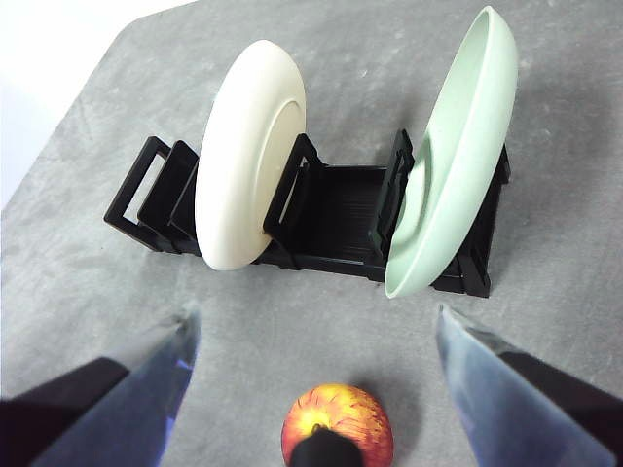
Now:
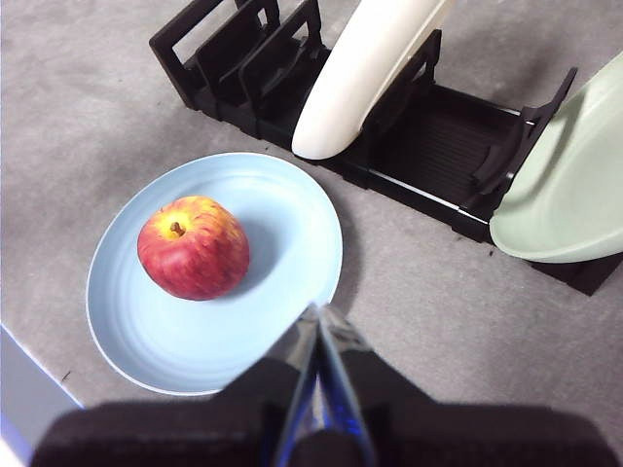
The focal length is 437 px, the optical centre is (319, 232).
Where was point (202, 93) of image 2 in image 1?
[159, 238]
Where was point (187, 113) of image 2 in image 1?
[155, 256]
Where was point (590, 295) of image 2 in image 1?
[487, 297]
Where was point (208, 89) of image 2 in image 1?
[160, 235]
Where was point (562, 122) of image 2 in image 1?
[422, 162]
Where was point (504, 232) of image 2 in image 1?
[393, 272]
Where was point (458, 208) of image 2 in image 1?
[363, 263]
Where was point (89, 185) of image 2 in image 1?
[97, 343]
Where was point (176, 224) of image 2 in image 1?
hidden
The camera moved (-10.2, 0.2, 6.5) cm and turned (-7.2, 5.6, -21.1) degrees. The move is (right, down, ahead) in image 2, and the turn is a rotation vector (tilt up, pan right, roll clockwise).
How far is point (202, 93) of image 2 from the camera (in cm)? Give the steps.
Match in image 1: (159, 238)
Lens distortion: small
Corrected for the turn = (159, 238) rotated by (7.2, -5.6, 21.1) degrees = (126, 114)
Disparity in x = 126 - 202 = -76 px
Pixels from centre = 126 - 319 = -193 px
Depth = (focal length * move right - pixels from centre * move ahead) / disparity = (437 * (-10.2) - (-193) * 6.5) / (-76) = (-4457.4 - (-1254.5)) / (-76) = -3202.9 / (-76) = 42.1 cm
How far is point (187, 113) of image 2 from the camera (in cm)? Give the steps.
Match in image 1: (155, 256)
Lens distortion: small
Corrected for the turn = (155, 256) rotated by (7.2, -5.6, 21.1) degrees = (116, 130)
Disparity in x = 116 - 187 = -71 px
Pixels from centre = 116 - 319 = -203 px
Depth = (focal length * move right - pixels from centre * move ahead) / disparity = (437 * (-10.2) - (-203) * 6.5) / (-71) = (-4457.4 - (-1319.5)) / (-71) = -3137.9 / (-71) = 44.2 cm
